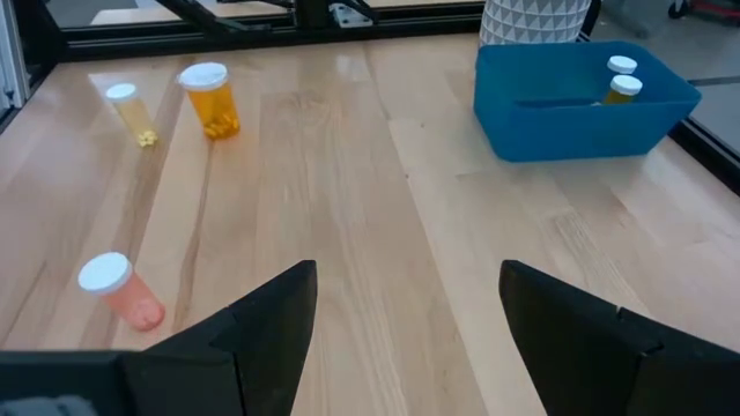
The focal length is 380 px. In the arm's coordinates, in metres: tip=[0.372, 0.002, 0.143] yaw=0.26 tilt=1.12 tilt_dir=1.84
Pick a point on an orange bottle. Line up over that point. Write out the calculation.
Orange bottle: pixel (211, 98)
Where the gripper would land: below the picture
Offset right in the picture ≈ -0.171 m
Offset up in the picture ≈ 0.268 m
Picture right, in the arm's axes = (cos(yaw), sin(yaw)) = (cos(0.26), sin(0.26)) = (0.966, 0.257)
Picture up, in the arm's axes = (-sin(yaw), cos(yaw)) = (-0.257, 0.966)
Move = offset right × picture right + offset up × picture up = -0.171 × (0.966, 0.257) + 0.268 × (-0.257, 0.966) = (-0.234, 0.215) m
Goal = tip + move = (0.372, 0.002) + (-0.234, 0.215) = (0.138, 0.217) m
Distance to move = √((-0.234)² + 0.215²) = 0.318 m
Already lined up (within 0.02 m)? 0.318 ≥ 0.02, so no
